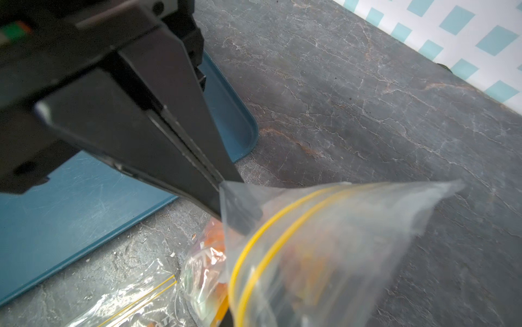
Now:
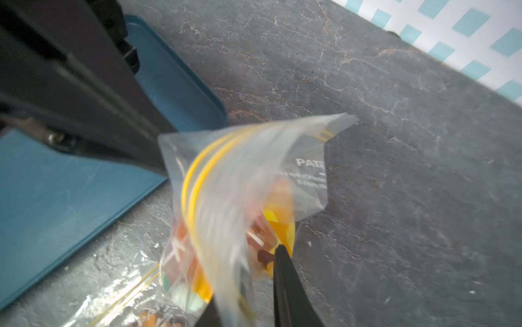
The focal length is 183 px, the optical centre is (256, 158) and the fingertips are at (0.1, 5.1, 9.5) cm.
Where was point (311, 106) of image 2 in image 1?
[345, 135]
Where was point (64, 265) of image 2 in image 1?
[86, 257]
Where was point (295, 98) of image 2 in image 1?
[329, 124]
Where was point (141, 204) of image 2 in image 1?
[164, 209]
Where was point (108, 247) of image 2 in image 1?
[128, 246]
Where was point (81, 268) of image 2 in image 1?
[101, 263]
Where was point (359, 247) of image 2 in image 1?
[388, 303]
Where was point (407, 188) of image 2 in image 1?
[452, 243]
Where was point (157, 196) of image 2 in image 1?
[180, 204]
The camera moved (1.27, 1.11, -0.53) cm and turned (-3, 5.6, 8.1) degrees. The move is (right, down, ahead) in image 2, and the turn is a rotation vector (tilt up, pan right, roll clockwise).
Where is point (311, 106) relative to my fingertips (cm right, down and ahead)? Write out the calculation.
Match in image 1: (345, 135)
Lens distortion: small, but non-square pixels can throw off triangulation
Depth by eye ≈ 26.3 cm
Right of the camera ≈ 7.8 cm
Down from the camera ≈ -6.9 cm
Offset = (right, down, depth) − fingertips = (7.8, -6.9, 26.3) − (0.1, 5.1, 9.5) = (7.7, -12.0, 16.8) cm
Between the fingers? no
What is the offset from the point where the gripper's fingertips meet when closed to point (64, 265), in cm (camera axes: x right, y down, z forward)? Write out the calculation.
Match in image 1: (86, 257)
Lens distortion: small, but non-square pixels can throw off triangulation
Depth by eye ≈ 17.9 cm
Right of the camera ≈ -18.9 cm
Down from the camera ≈ 9.8 cm
Offset = (right, down, depth) − fingertips = (-18.9, 9.8, 17.9) − (0.1, 5.1, 9.5) = (-19.0, 4.7, 8.4) cm
Between the fingers? no
